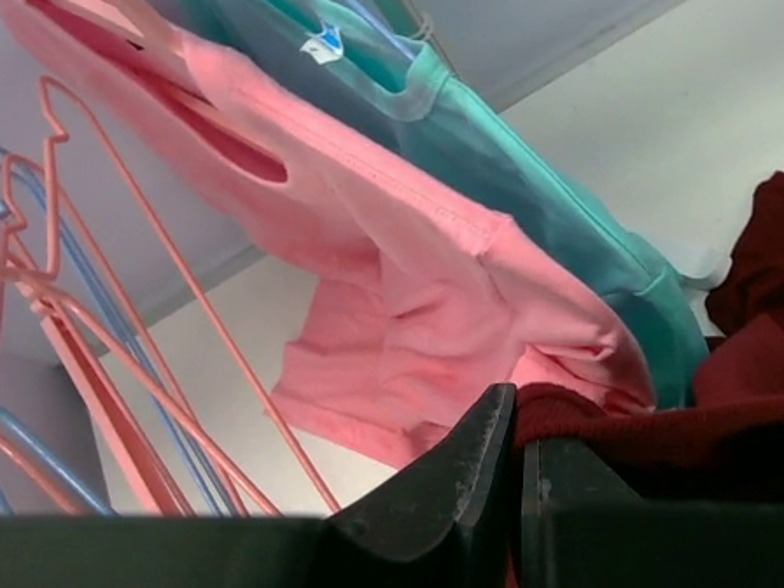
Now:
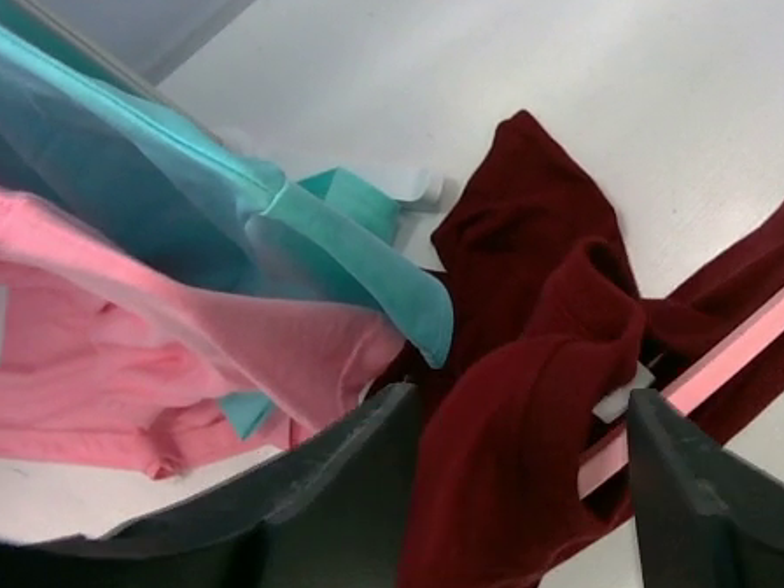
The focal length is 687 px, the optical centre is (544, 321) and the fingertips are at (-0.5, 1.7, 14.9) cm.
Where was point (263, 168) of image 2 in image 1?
[649, 252]
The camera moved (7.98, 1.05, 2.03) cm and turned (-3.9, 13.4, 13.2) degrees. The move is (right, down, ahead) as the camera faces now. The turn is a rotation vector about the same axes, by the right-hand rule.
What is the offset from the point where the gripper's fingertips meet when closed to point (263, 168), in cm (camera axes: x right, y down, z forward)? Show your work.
Same point in image 1: (649, 252)
Lens distortion: small
Corrected for the turn = (649, 252) rotated by (3.9, -13.4, -13.2) degrees = (465, 201)
Disparity in x = 465 − 263 = 202 px
Pixels from centre = 465 − 544 = -79 px
Depth = (focal length × move right − pixels from centre × move ahead) ÷ disparity = (687 × 7.98 − (-79) × 2.03) ÷ 202 = (5482.26 − (-160.37)) ÷ 202 = 5642.63 ÷ 202 = 27.9 cm
Right of the camera = (x − centre x) × depth ÷ focal length = (263 − 544) × 27.9 ÷ 687 = -11.4 cm
Down from the camera = (y − centre y) × depth ÷ focal length = (168 − 321) × 27.9 ÷ 687 = -6.2 cm
Offset = (right, down, depth) − fingertips = (-11.4, -6.2, 27.9) − (-0.5, 1.7, 14.9) = (-10.9, -7.9, 13.0) cm
Between the fingers? no
